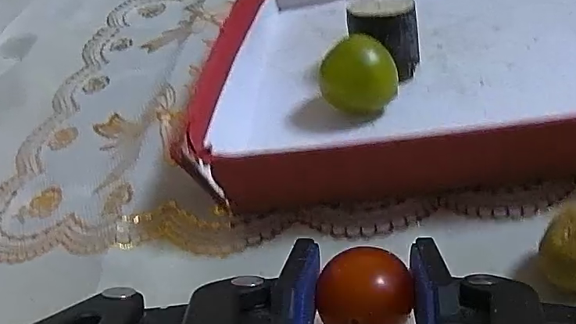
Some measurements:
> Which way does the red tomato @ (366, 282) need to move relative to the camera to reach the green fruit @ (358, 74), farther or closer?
farther
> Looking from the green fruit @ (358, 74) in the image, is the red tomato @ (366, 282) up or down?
down
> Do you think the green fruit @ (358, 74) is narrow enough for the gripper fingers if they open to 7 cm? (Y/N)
Y
